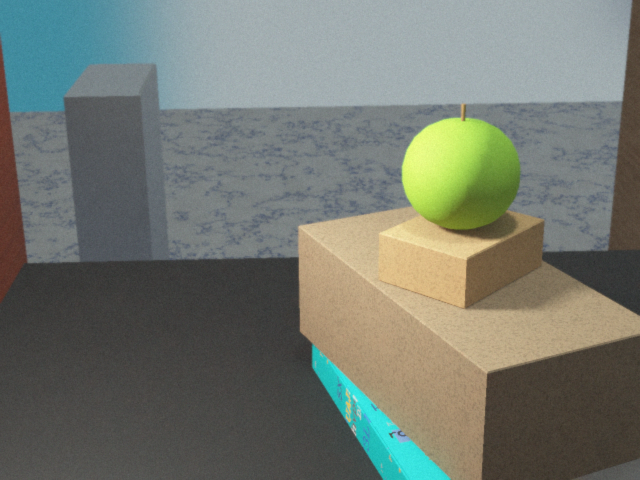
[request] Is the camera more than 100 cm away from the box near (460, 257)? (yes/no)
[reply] No.
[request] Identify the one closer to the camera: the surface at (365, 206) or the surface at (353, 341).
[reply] The surface at (353, 341).
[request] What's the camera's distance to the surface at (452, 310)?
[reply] 60.4 cm.
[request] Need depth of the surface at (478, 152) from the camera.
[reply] 60.0 cm.
